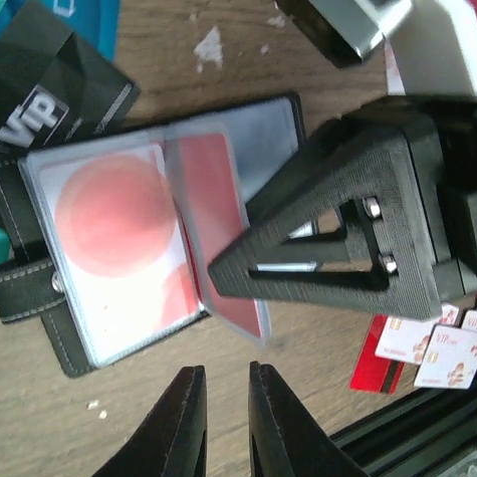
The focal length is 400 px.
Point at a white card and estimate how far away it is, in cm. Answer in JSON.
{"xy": [450, 364], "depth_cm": 33.5}
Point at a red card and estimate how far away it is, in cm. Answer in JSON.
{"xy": [377, 374], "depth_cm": 29.4}
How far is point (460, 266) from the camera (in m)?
0.128
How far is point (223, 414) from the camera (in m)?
0.234
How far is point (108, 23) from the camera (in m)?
0.167
